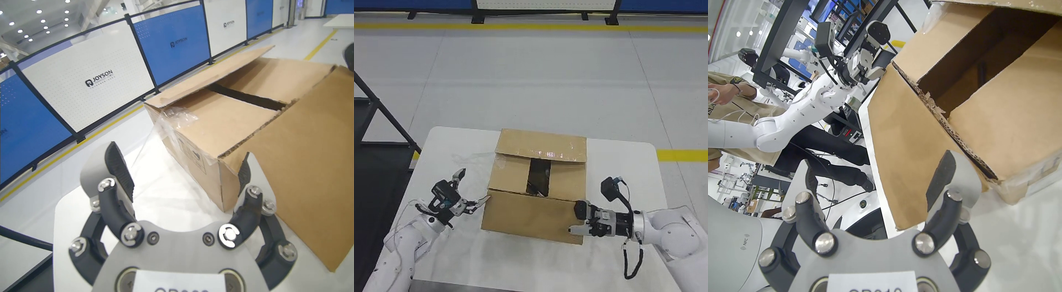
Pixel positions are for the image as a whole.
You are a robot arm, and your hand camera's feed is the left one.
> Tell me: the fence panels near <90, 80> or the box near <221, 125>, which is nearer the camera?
Checking the fence panels near <90, 80> against the box near <221, 125>, the one with less depth is the box.
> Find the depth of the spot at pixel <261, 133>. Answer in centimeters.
The distance from the camera to the spot at pixel <261, 133> is 16.1 centimeters.
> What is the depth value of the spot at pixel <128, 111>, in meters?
The camera sees the spot at pixel <128, 111> at a depth of 2.245 meters.
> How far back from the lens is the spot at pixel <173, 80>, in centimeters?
The distance from the camera to the spot at pixel <173, 80> is 258.8 centimeters.
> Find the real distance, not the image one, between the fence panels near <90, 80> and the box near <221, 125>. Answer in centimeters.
A string stretched from the fence panels near <90, 80> to the box near <221, 125> would measure 224.8 centimeters.
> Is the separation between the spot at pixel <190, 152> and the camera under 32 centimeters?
Yes.
